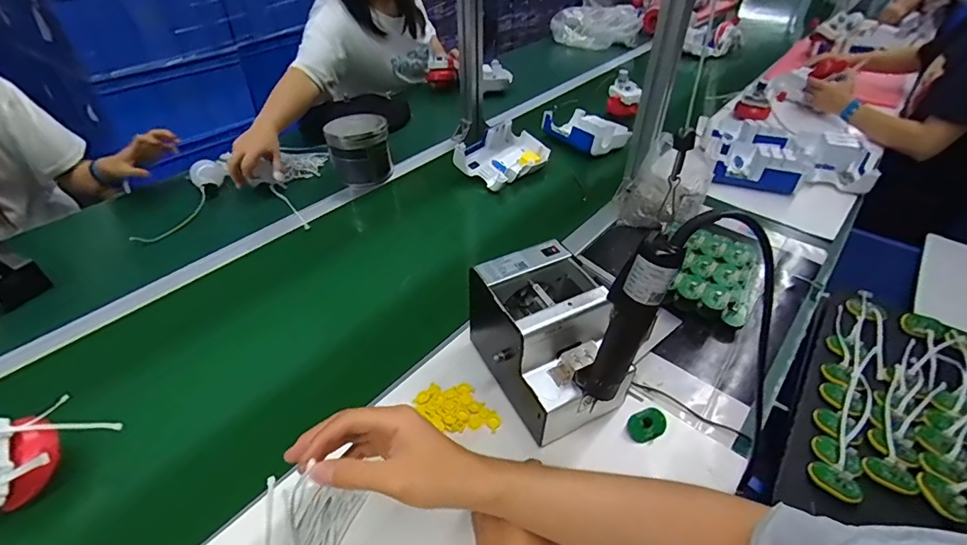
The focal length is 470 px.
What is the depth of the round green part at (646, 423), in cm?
56.1
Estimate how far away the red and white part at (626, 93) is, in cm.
120.1
